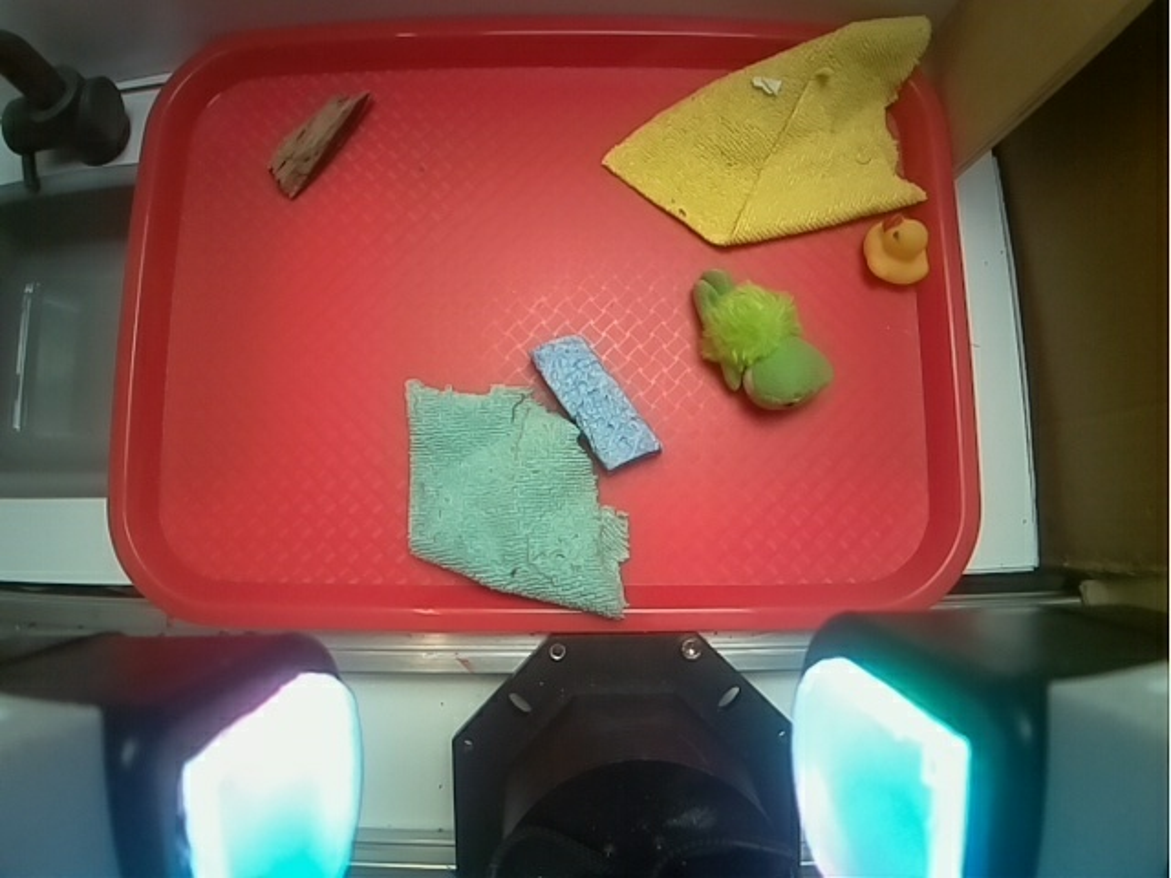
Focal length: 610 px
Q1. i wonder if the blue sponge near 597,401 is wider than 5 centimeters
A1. no

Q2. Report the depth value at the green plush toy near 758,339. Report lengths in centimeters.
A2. 28.6 centimeters

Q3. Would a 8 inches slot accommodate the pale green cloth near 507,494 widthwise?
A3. yes

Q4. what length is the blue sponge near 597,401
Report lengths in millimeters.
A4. 72 millimeters

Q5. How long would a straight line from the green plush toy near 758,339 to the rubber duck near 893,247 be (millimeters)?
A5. 95 millimeters

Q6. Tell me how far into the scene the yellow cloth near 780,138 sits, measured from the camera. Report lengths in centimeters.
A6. 31.5 centimeters

